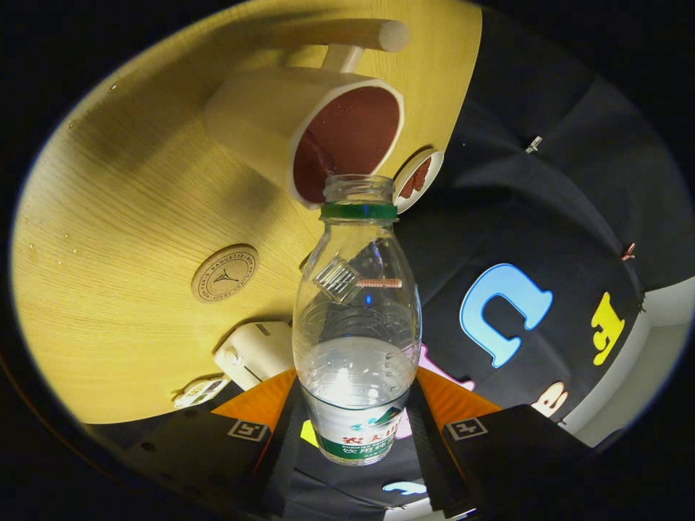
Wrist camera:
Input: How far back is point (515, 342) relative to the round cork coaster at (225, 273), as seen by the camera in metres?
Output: 0.32 meters
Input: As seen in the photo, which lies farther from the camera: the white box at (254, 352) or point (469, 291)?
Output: point (469, 291)
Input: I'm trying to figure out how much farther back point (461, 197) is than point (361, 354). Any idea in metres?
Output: 0.64 meters
